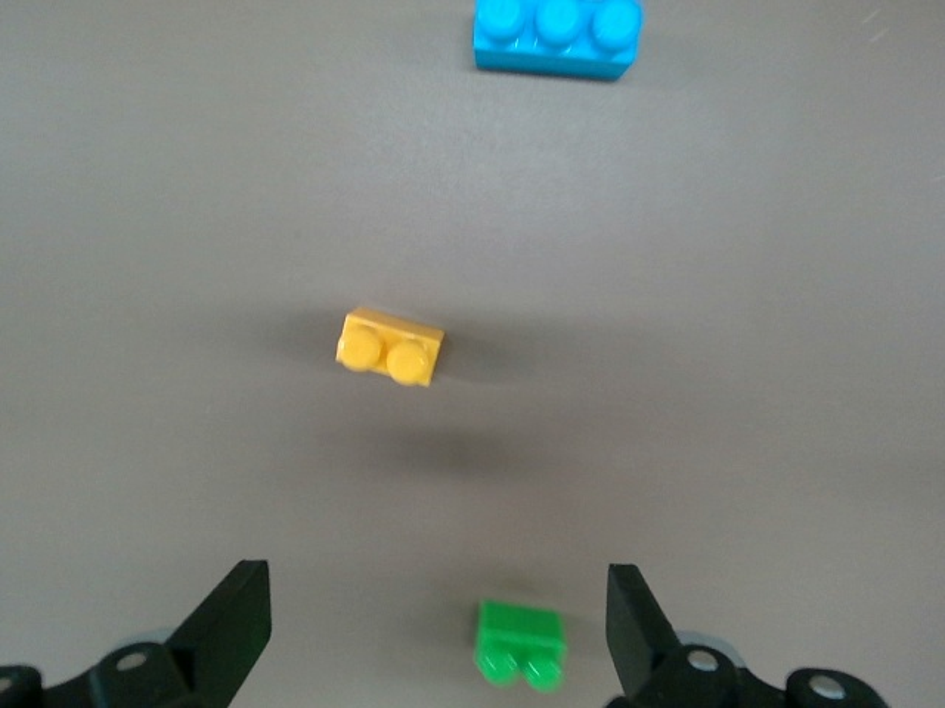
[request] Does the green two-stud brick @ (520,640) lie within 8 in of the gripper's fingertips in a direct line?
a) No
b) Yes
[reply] a)
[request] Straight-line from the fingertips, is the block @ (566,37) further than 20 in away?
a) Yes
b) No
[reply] b)
